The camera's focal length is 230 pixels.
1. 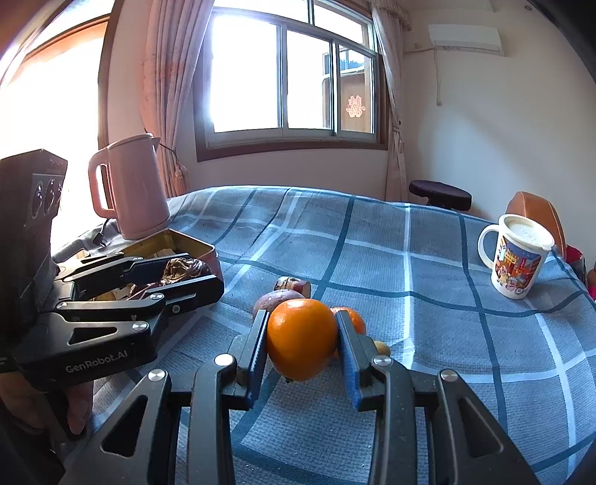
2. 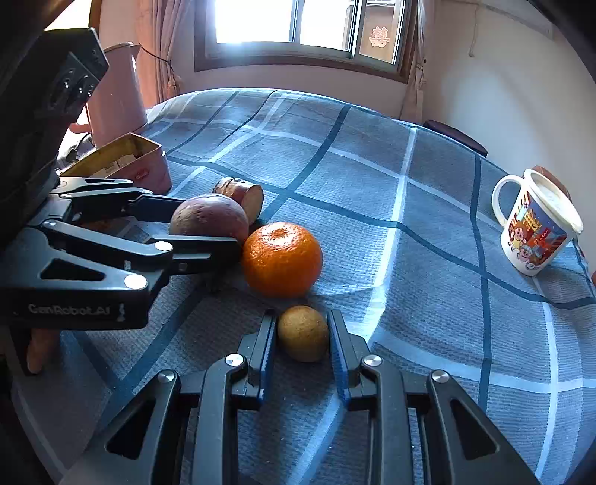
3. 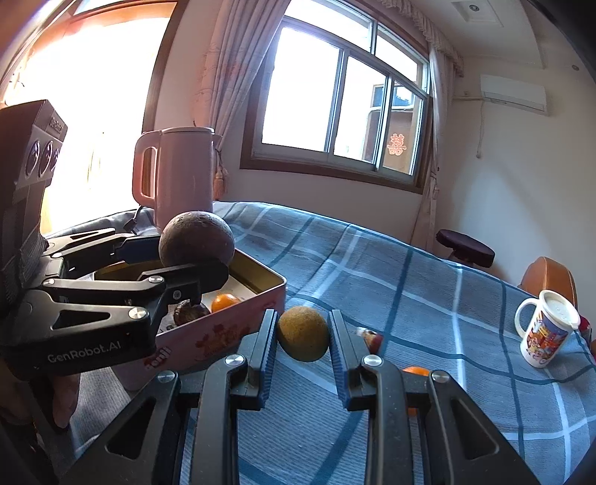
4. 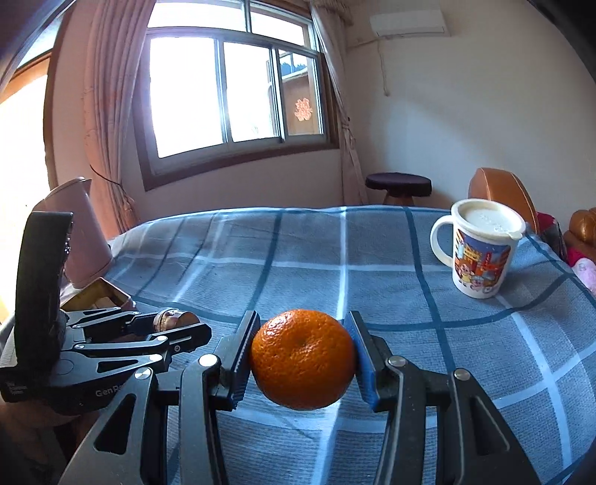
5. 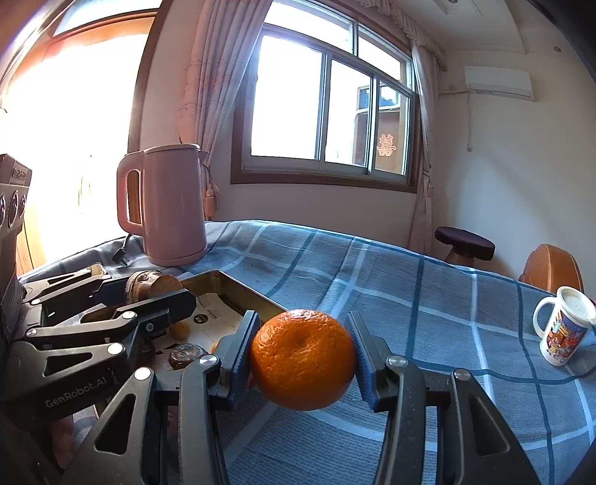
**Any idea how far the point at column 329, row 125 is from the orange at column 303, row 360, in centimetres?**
164.7

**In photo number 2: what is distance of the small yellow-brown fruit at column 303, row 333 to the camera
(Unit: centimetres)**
10.0

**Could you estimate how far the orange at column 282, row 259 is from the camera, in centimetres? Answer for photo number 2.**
11.4

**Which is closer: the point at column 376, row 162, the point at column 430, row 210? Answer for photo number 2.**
point at column 430, row 210

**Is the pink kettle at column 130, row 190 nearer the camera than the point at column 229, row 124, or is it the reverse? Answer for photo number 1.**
pink kettle at column 130, row 190

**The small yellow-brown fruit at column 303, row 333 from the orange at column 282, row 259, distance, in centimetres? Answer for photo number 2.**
3.7

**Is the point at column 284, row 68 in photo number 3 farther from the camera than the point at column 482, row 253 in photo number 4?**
Yes.

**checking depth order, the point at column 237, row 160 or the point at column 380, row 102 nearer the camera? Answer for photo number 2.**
point at column 237, row 160

